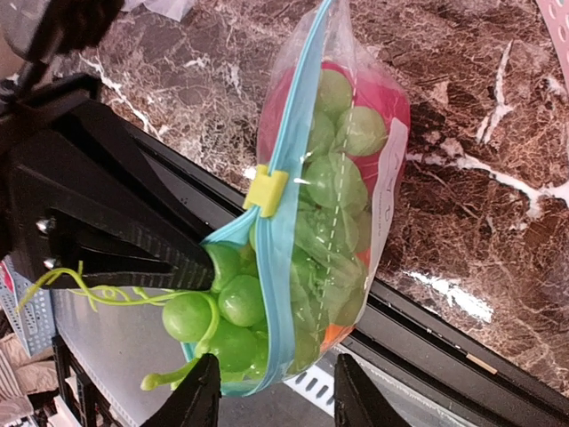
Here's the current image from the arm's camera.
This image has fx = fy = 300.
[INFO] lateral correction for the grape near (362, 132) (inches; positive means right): 1.2
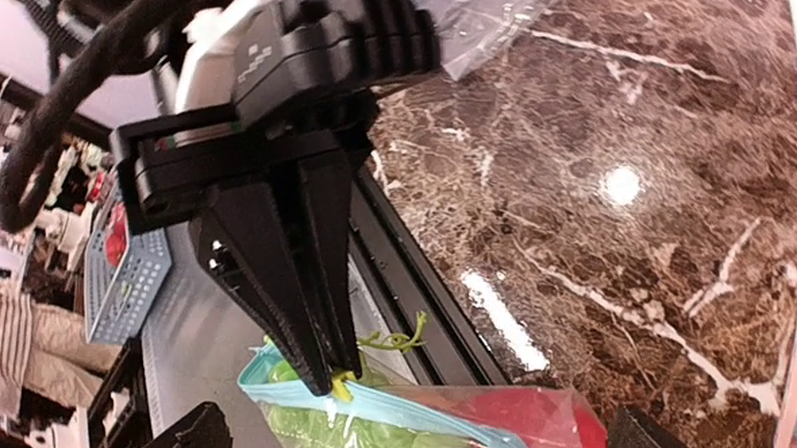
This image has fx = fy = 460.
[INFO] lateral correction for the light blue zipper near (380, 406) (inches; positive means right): -0.5
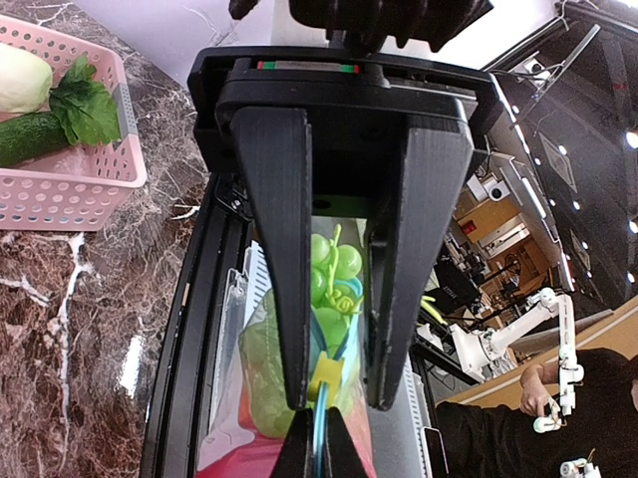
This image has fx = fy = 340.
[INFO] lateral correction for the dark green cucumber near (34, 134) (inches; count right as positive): -10.0
